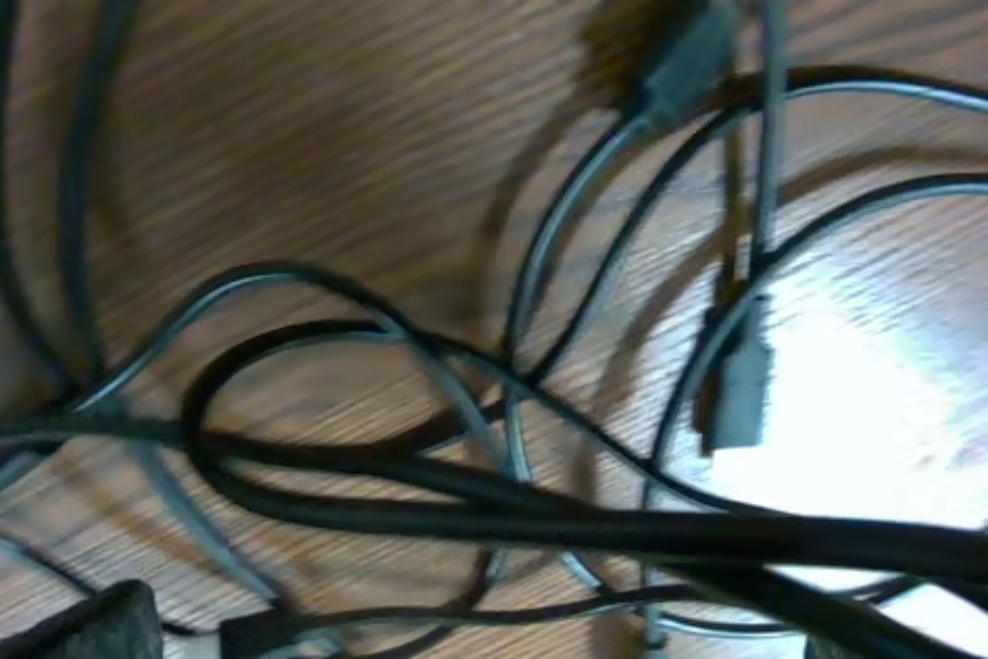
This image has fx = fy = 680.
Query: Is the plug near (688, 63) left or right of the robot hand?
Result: right
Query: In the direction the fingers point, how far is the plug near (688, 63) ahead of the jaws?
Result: 5.7 cm
